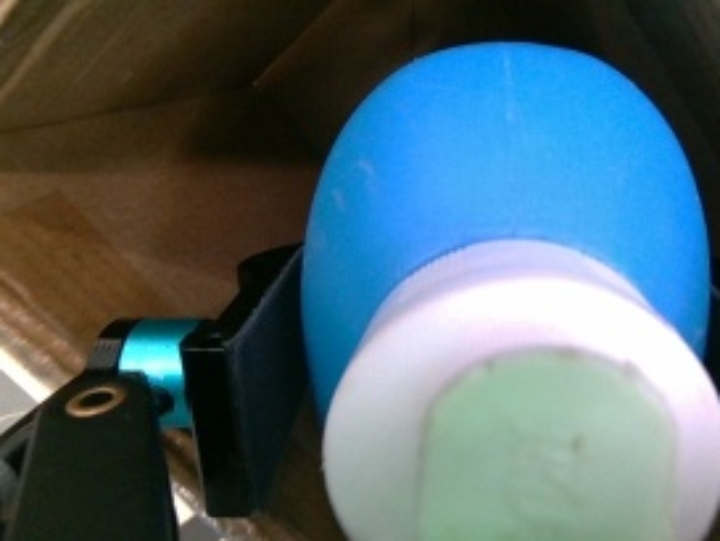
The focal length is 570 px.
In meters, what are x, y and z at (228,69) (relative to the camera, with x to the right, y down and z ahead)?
(-0.039, -0.060, 0.177)

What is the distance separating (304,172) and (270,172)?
2.7cm

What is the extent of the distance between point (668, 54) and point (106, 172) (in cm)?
10.4

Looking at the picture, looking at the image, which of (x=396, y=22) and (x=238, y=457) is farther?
(x=396, y=22)

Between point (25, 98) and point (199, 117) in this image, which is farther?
point (199, 117)

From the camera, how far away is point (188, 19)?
11.9 centimetres

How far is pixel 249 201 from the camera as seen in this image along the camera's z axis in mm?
158

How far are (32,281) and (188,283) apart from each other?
0.031 meters

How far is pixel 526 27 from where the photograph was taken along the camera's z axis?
0.192m

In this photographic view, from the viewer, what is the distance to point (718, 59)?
6.8 centimetres

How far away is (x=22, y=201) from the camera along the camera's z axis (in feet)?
0.316

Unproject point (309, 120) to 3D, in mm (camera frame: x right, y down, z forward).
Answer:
(-19, -59, 230)

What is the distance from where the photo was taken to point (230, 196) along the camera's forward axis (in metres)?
0.152

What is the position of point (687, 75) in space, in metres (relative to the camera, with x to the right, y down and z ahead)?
(0.051, -0.030, 0.083)

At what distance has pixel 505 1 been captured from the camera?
7.67 inches

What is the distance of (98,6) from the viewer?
8.6 cm

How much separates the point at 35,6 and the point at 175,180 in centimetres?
6.4

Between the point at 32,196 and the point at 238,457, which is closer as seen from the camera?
the point at 238,457

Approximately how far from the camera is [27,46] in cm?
8.1

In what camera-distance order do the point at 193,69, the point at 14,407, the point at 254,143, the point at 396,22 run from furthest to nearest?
the point at 14,407
the point at 396,22
the point at 254,143
the point at 193,69

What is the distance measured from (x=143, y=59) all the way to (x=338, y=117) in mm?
116

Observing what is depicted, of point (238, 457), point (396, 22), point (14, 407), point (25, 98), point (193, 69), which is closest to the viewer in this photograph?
point (238, 457)

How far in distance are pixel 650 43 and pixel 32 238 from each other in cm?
10.3
